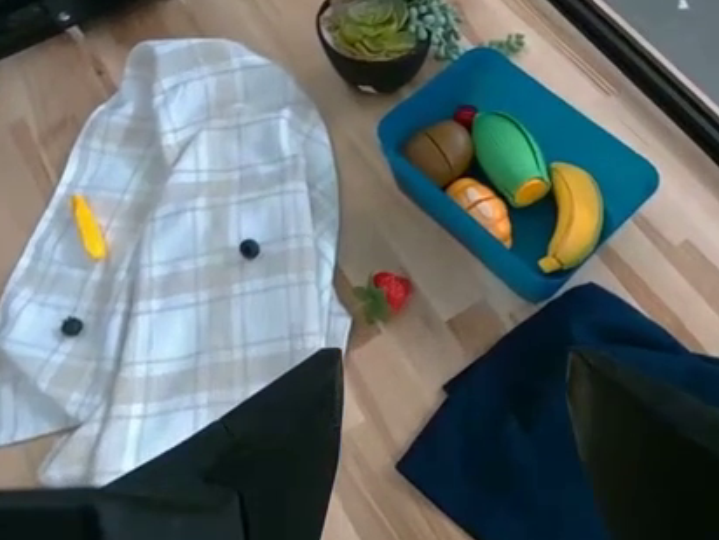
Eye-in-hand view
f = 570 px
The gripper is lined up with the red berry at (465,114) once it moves 3.6 cm to the right and 1.2 cm up.
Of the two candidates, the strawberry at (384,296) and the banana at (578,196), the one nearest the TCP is the strawberry.
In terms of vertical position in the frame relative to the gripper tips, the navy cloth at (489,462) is further down.
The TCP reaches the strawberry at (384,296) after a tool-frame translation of 2.9 cm to the left, 10.7 cm down and 29.0 cm forward.
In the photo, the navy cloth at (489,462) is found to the right of the gripper.
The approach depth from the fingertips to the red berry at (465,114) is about 41.0 cm.
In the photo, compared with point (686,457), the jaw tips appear higher.
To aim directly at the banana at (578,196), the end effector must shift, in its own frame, down.
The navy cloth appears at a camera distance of 39.1 cm.
